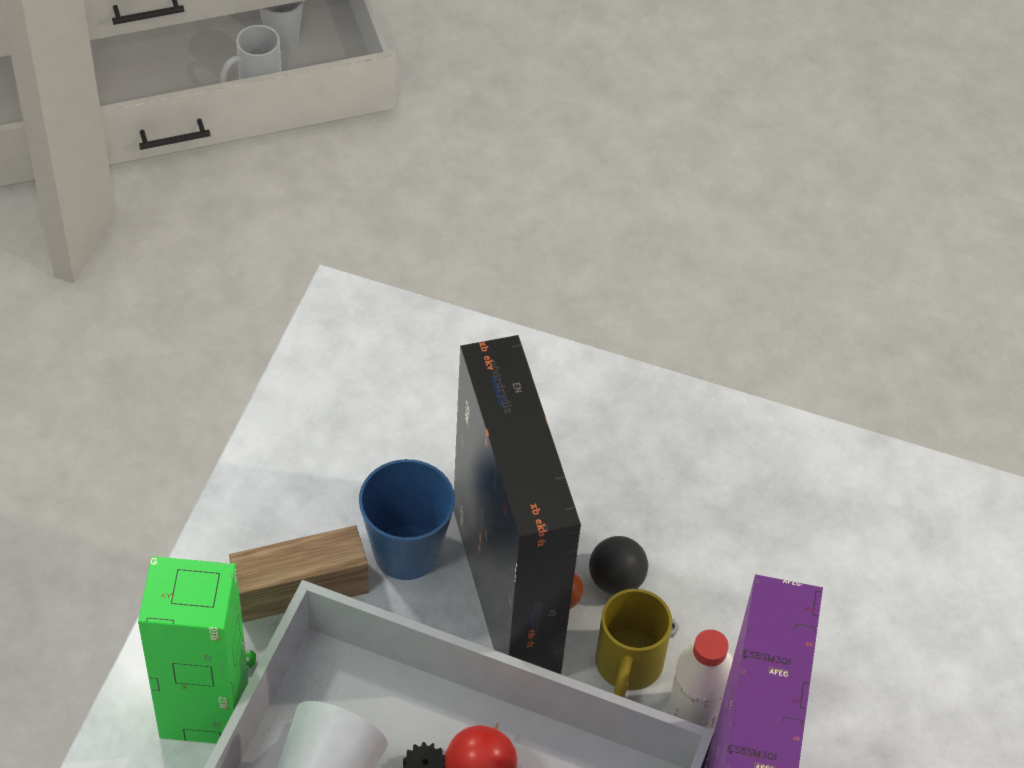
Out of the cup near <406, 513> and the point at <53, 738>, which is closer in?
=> cup near <406, 513>
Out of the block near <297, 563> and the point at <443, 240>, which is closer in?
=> block near <297, 563>
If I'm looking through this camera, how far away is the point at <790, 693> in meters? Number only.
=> 1.71
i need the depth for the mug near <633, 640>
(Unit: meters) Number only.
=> 2.09
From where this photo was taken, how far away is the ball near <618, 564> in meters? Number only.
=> 2.08
